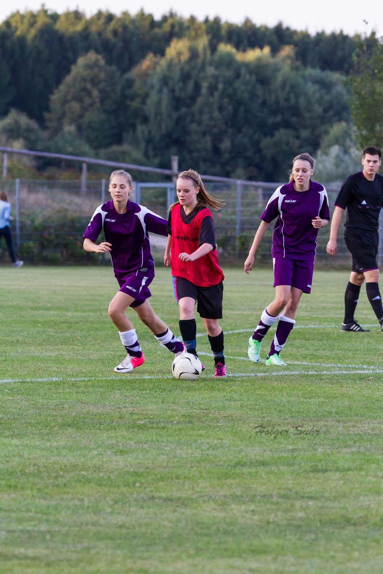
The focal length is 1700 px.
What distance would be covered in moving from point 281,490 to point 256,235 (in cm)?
848

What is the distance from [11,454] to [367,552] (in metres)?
2.99

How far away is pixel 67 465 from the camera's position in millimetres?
7859

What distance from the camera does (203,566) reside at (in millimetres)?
5414

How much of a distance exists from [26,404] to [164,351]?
5.74m

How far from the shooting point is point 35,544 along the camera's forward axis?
5816 mm

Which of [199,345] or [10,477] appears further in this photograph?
[199,345]

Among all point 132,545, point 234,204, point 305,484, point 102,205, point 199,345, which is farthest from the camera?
point 234,204

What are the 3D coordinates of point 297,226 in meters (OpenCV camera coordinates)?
(0.93, -0.53, 14.87)

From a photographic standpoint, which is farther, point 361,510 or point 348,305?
point 348,305

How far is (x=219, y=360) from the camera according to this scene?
44.3 ft

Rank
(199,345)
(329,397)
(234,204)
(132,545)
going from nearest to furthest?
(132,545), (329,397), (199,345), (234,204)

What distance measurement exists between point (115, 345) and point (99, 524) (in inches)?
433

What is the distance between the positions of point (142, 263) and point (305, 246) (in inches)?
68.0

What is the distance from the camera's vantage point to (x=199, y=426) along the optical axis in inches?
377

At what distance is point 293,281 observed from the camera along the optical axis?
14953mm

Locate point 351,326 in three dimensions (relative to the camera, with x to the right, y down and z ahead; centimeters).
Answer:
(188, 46, 1995)

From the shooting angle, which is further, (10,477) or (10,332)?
(10,332)

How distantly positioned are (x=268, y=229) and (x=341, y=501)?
155 ft

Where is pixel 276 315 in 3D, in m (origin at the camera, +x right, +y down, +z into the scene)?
(0.76, 0.26, 15.15)

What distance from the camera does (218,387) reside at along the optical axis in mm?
12422

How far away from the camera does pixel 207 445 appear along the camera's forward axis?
8648 mm

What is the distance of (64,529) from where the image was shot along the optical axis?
6.09 meters
